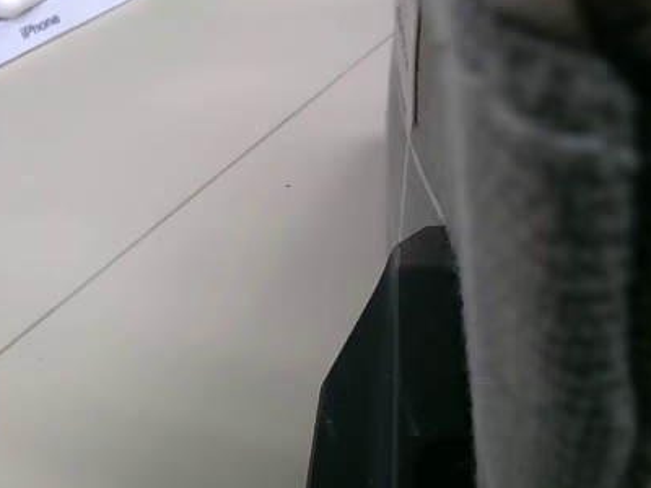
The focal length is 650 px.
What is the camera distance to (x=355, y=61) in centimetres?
30.0

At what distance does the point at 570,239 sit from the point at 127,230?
22.1 cm

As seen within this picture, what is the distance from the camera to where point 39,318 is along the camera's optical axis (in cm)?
22.5

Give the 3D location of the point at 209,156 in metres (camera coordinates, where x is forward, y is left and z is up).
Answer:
(0.274, 0.049, 0.037)

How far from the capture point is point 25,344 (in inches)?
8.49

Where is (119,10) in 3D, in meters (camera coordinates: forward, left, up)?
(0.501, 0.159, 0.182)

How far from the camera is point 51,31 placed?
48.5cm

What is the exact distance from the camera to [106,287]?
0.226 metres

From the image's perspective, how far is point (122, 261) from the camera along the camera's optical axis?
0.771ft

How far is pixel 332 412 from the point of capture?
6.6cm

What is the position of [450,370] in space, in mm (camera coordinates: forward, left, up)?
(62, -12, -12)

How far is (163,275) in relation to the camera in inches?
8.69

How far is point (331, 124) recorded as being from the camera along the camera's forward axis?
0.862 feet
